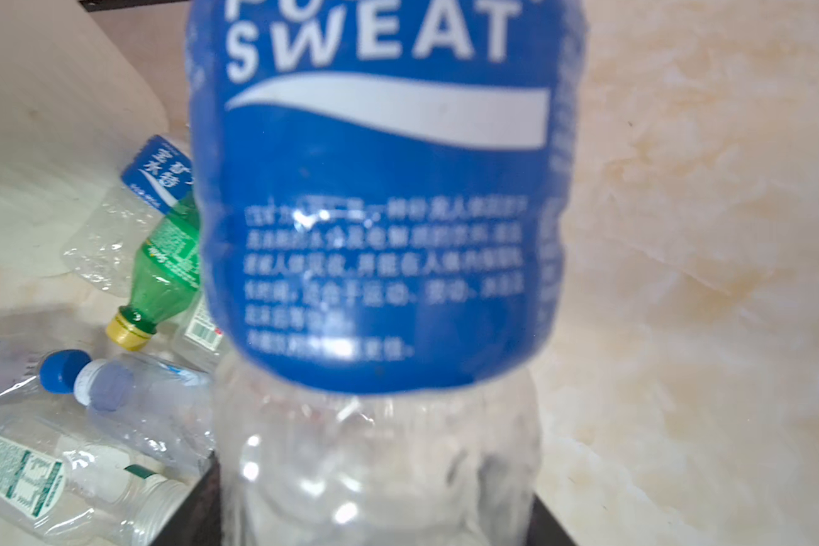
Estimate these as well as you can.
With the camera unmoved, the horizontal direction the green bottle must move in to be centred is right.
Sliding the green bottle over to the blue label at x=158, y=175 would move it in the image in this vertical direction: up.
